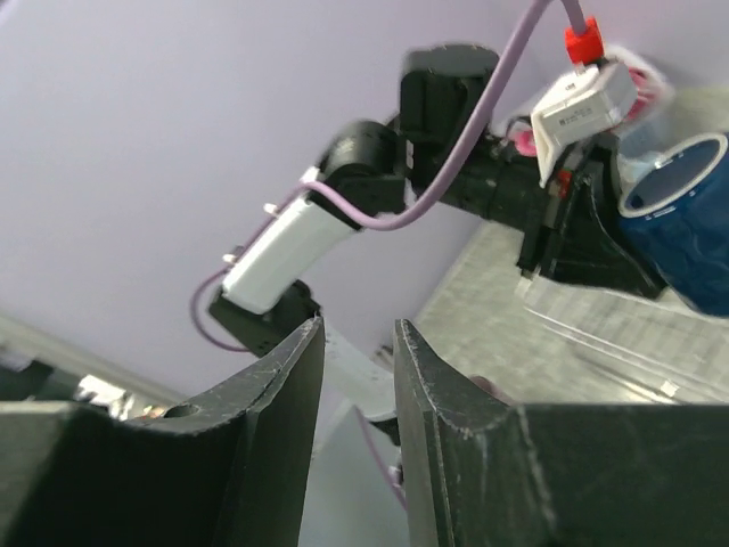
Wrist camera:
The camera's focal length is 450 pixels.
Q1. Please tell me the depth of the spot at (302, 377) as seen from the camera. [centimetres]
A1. about 11.3 centimetres

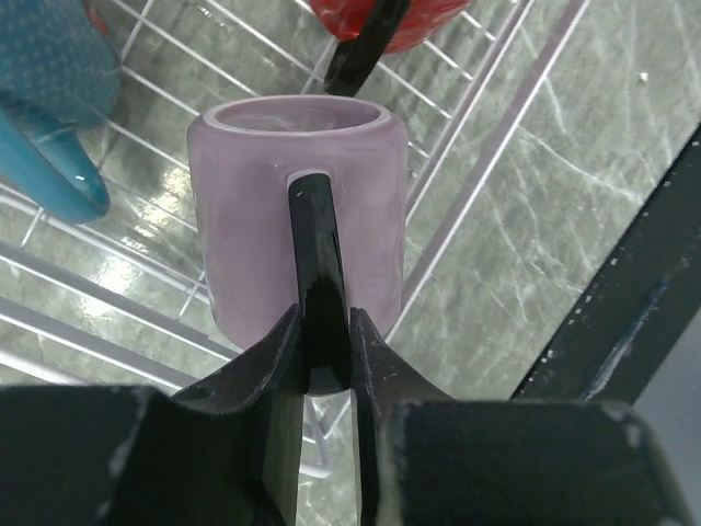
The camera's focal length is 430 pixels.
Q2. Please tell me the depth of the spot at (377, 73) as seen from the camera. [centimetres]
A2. about 28.5 centimetres

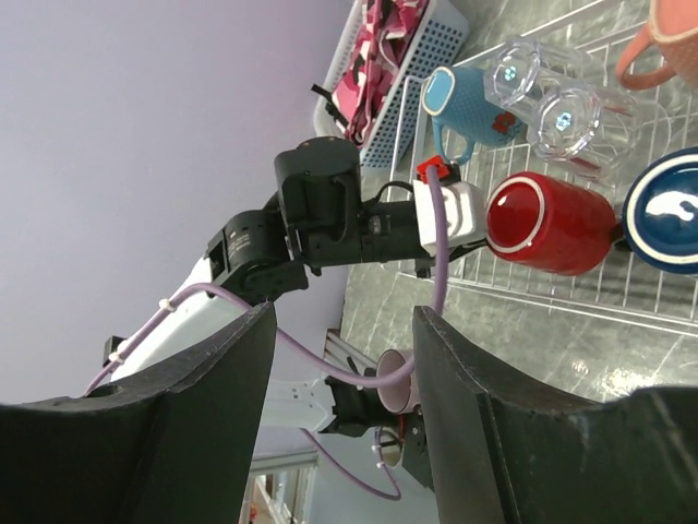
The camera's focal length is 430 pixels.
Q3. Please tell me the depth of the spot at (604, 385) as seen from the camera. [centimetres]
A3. about 43.4 centimetres

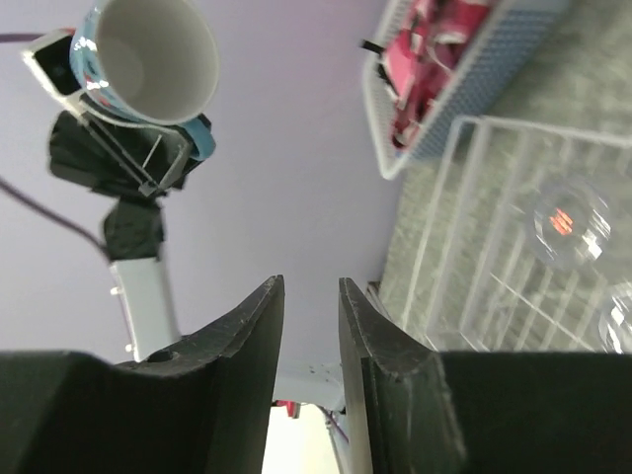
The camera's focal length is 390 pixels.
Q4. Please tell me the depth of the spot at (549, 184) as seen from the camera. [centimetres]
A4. about 28.0 centimetres

